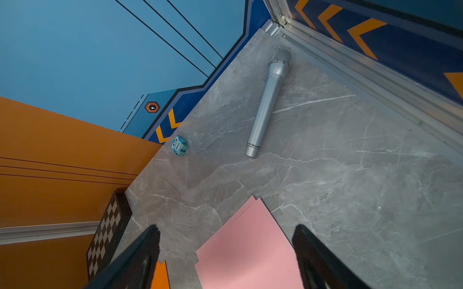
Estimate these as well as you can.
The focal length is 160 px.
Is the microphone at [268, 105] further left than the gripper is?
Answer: no
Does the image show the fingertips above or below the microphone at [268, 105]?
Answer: below
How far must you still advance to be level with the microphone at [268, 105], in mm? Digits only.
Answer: 299
